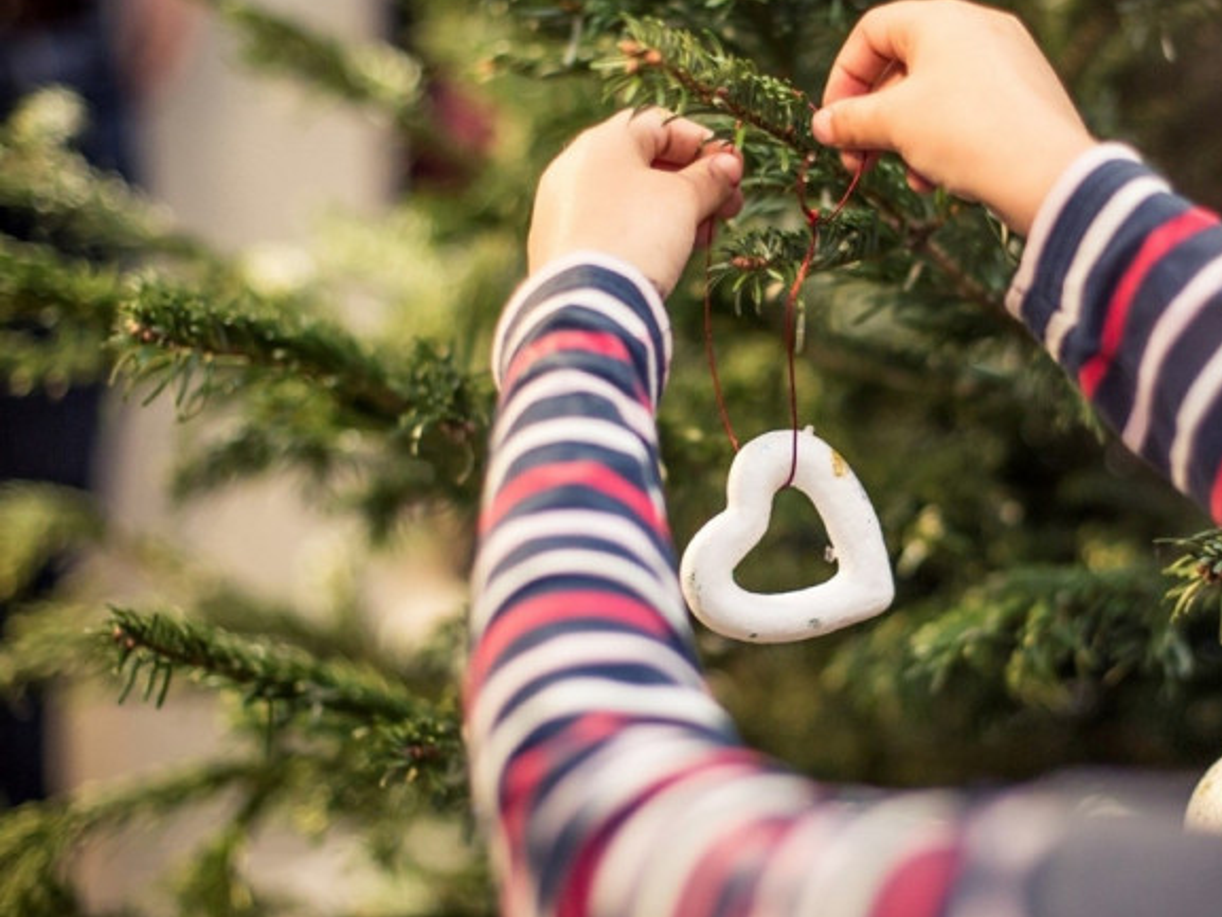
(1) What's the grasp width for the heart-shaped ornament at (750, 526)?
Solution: It's about 6.6 cm across.
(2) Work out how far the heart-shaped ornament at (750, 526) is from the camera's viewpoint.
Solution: Roughly 66.7 cm.
